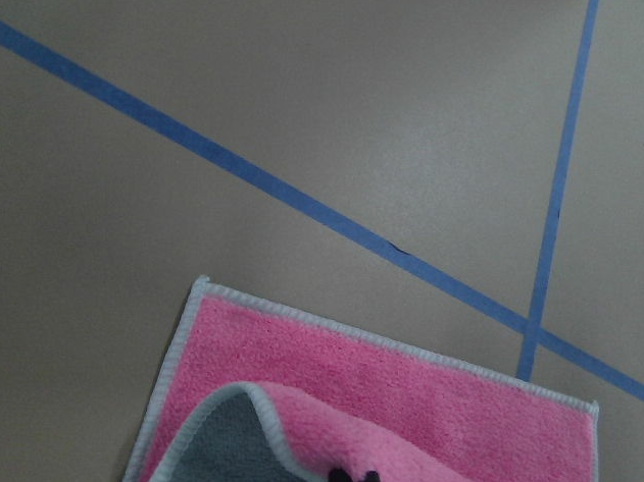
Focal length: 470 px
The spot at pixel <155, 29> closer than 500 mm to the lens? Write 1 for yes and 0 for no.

1

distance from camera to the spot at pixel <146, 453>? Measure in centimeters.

18.8 cm

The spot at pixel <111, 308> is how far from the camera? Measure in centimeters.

19.8 cm

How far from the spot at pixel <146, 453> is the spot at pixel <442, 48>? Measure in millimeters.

280 mm

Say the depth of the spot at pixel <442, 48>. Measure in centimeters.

30.4 cm

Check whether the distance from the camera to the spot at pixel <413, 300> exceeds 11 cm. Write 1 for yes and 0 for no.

1

